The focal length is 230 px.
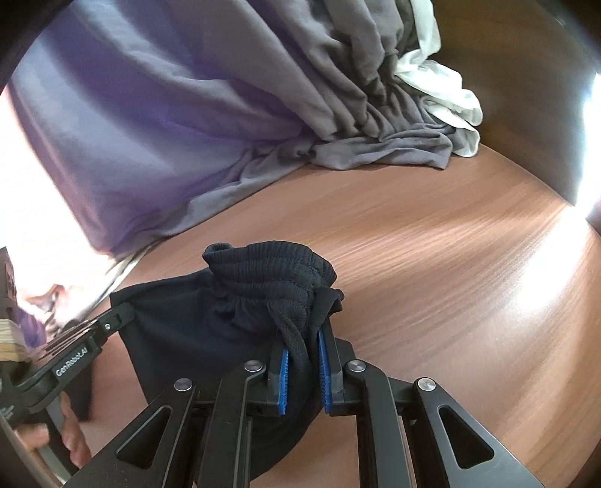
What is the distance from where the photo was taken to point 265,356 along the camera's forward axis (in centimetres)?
9.1

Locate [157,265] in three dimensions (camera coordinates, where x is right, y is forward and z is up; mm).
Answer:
(-272, 387, -21)

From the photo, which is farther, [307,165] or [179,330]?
[307,165]

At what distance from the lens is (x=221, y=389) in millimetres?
63

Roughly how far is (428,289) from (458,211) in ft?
0.389

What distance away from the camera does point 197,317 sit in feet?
0.537

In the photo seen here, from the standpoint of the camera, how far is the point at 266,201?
378 mm

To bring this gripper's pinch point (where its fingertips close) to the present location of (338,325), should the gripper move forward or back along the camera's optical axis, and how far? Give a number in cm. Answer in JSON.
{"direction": "forward", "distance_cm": 8.4}

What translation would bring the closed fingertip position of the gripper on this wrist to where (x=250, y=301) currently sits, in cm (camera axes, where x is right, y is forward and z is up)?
(-3.4, 2.0, 0.5)

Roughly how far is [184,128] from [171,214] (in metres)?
0.171

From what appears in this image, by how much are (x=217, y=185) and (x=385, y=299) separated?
36.2 centimetres

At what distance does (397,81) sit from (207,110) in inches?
11.88

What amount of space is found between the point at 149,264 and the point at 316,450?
436 mm

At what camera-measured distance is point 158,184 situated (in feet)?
1.113

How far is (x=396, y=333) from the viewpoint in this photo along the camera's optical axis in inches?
7.39

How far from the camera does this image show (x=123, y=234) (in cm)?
38.6

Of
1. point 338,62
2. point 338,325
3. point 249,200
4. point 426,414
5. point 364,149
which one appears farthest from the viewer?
point 249,200

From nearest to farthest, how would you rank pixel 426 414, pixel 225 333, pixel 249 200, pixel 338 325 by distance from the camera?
pixel 426 414
pixel 225 333
pixel 338 325
pixel 249 200

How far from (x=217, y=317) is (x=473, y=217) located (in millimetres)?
291

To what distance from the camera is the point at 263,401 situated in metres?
0.064

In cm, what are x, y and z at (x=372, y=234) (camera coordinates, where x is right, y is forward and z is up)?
(8.4, 26.4, 2.4)

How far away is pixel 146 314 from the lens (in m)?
0.169

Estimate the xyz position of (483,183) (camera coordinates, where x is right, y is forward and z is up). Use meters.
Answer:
(0.262, 0.245, 0.102)

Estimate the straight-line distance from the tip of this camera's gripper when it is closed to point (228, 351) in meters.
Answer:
0.058

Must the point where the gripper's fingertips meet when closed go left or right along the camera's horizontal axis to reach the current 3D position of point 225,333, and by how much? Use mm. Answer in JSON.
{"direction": "left", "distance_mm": 52}

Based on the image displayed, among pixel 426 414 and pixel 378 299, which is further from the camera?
pixel 378 299

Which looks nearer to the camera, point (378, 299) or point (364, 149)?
point (378, 299)
